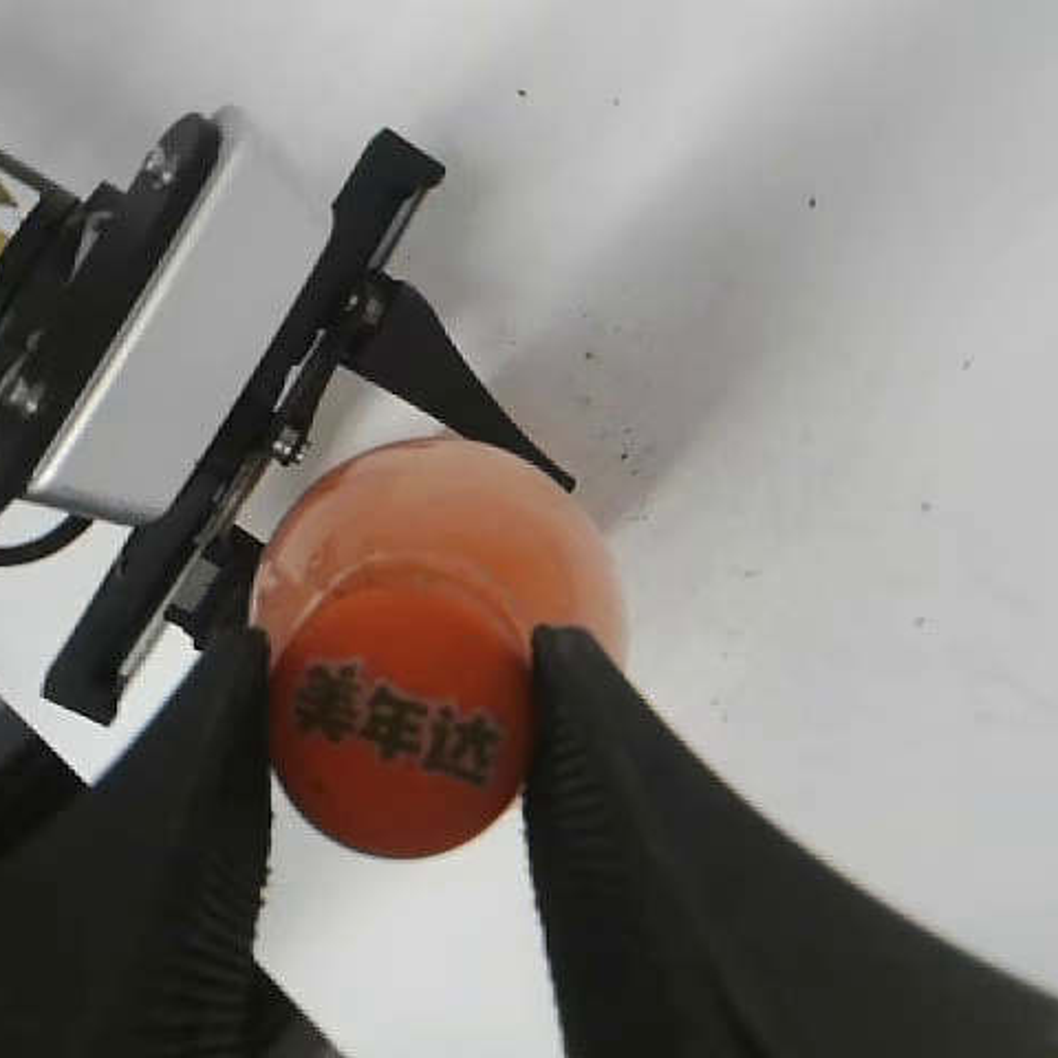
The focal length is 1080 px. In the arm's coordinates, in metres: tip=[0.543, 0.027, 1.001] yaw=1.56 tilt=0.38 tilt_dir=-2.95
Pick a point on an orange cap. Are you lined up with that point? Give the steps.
Orange cap: pixel (397, 739)
Where the gripper would land: (404, 716)
Offset right in the image ≈ 0.000 m
Offset up in the image ≈ 0.000 m
Image right, in the arm's axes = (cos(yaw), sin(yaw)) = (cos(1.56), sin(1.56)) = (0.011, 1.000)
Image up, in the arm's axes = (-sin(yaw), cos(yaw)) = (-1.000, 0.011)
Move = offset right × image right + offset up × image up = 0.000 × (0.011, 1.000) + 0.000 × (-1.000, 0.011) = (0.000, 0.000) m
Goal = tip + move = (0.543, 0.027) + (0.000, 0.000) = (0.543, 0.027) m
Distance to move = √(0.000² + 0.000²) = 0.000 m
Lined up (within 0.02 m)? 0.000 < 0.02, so yes
